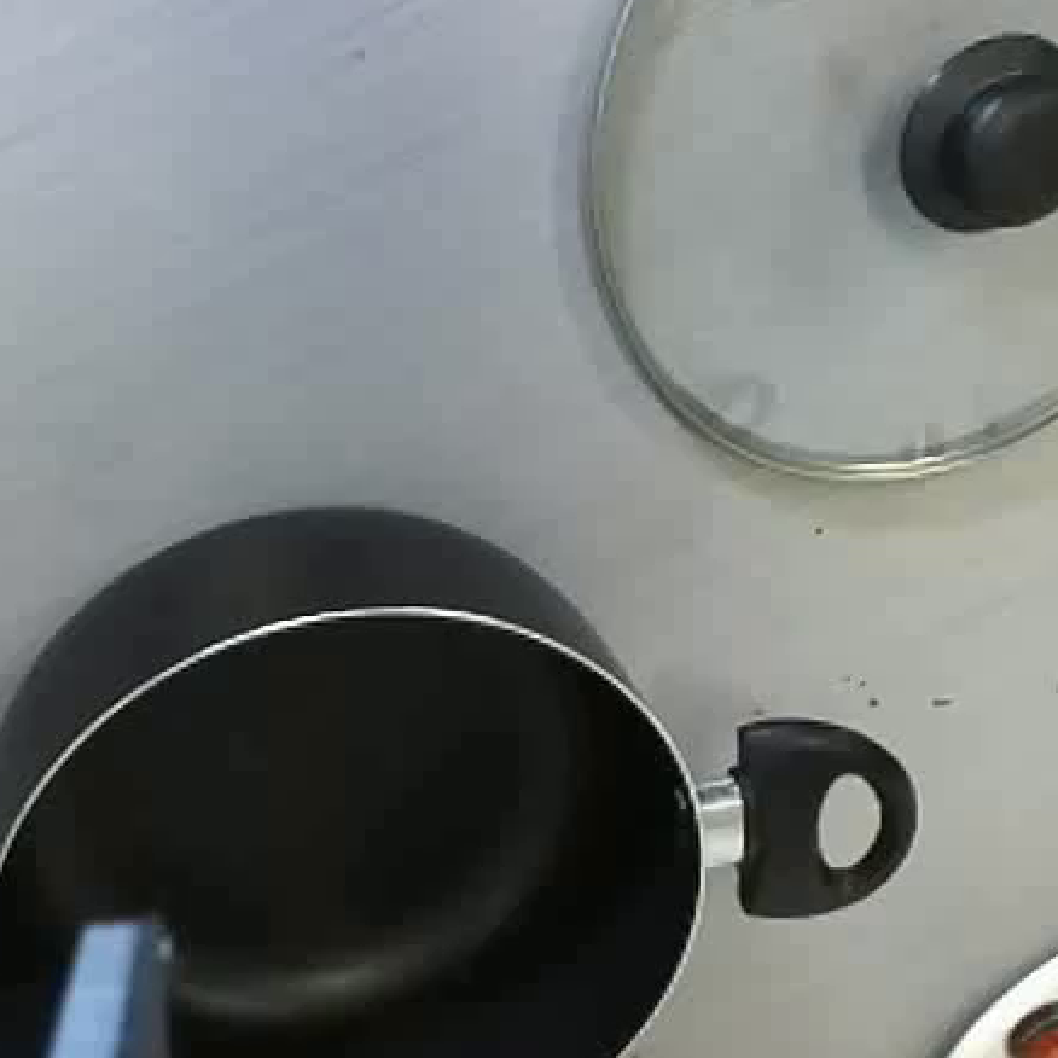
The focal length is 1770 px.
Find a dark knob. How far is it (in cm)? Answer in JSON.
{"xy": [998, 141], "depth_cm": 55.5}
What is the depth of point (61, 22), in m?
0.526
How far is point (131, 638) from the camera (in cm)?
56.2
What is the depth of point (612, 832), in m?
0.656
